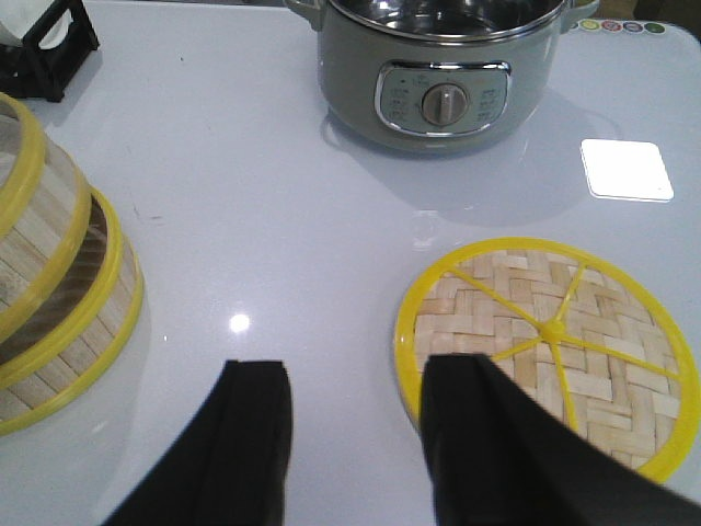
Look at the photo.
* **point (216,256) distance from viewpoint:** 48.6cm
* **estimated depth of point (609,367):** 38.4cm
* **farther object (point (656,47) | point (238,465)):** point (656,47)
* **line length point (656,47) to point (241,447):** 78.8cm
